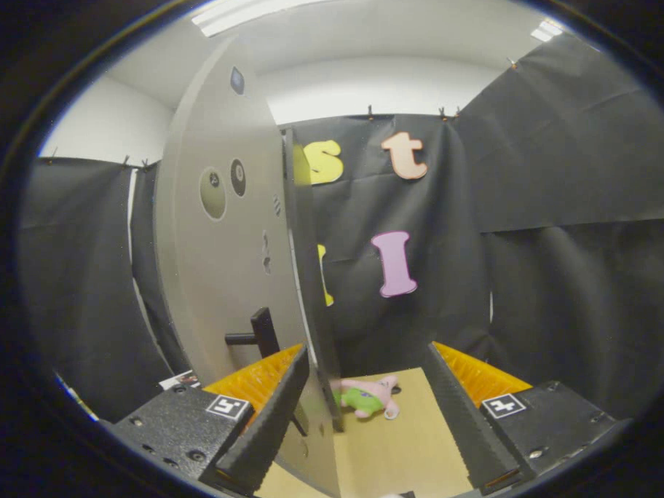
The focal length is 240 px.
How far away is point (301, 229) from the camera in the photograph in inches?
19.55

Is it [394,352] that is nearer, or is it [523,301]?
[523,301]

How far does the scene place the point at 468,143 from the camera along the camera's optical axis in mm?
889

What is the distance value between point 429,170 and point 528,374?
1.18m

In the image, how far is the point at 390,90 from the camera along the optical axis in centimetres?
105.8

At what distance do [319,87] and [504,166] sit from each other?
119.2 cm

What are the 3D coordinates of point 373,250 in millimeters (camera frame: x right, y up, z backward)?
(184, -5, -1026)

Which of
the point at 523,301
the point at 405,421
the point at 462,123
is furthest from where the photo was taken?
the point at 462,123

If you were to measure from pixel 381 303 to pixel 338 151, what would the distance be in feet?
2.85

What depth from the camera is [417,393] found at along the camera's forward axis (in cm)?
66.7

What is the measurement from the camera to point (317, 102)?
43.82 inches

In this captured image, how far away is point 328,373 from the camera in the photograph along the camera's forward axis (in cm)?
49.4

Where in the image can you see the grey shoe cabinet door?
(218, 268)

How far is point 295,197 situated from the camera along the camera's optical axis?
1.560ft

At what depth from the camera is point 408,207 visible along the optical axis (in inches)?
39.68

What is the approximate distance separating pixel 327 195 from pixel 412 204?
394mm

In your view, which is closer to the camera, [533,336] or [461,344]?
[533,336]

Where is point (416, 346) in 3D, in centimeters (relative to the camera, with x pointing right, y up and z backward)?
(39.6, -54.4, -98.4)
